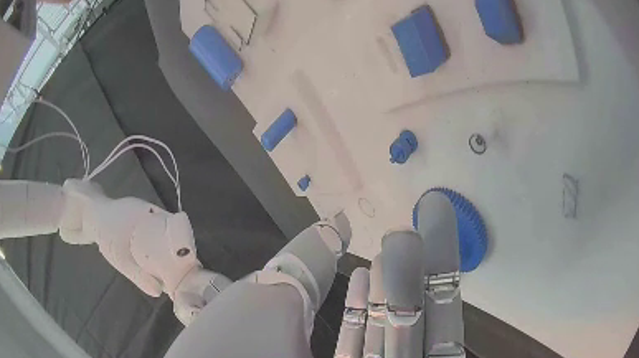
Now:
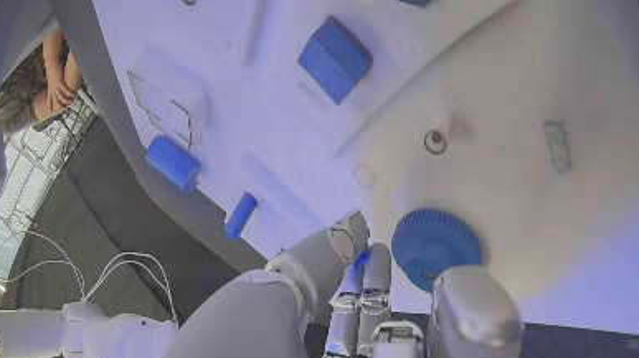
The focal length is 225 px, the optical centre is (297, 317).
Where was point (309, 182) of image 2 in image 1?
[355, 123]
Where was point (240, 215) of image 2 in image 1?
[277, 129]
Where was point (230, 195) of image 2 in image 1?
[270, 106]
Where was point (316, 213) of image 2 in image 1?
[351, 153]
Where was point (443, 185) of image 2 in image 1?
[472, 178]
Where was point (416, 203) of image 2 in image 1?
[446, 183]
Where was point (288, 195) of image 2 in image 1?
[329, 126]
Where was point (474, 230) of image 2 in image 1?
[487, 226]
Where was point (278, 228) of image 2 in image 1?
[308, 153]
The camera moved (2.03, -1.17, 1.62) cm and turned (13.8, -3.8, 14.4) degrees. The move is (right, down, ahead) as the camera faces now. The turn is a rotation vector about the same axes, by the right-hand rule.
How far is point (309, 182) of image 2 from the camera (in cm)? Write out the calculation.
Same point in image 1: (355, 123)
Lens distortion: too large to triangulate
Depth ≈ 15.5 cm
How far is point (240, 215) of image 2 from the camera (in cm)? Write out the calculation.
Same point in image 1: (277, 129)
Lens distortion: too large to triangulate
Depth ≈ 20.2 cm
